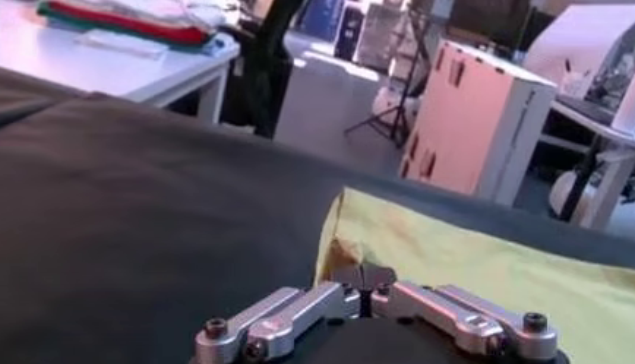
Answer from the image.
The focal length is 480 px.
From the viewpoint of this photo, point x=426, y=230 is 0.427 meters away.
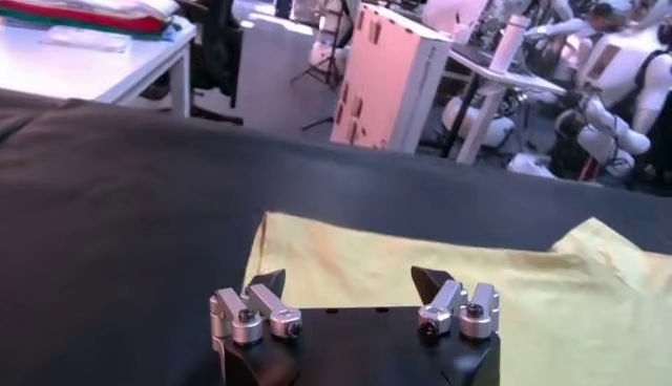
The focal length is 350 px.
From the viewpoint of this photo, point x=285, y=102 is 2.835 meters away.
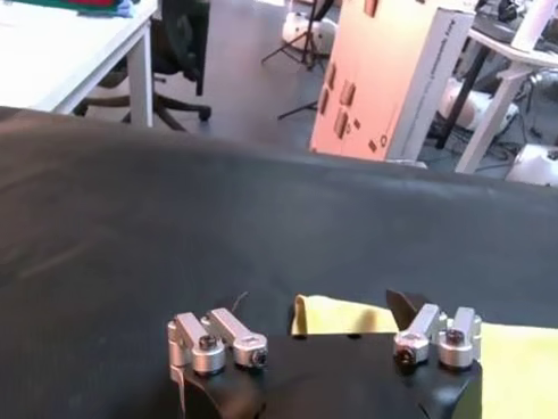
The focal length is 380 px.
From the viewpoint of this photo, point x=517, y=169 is 1.884 meters away.
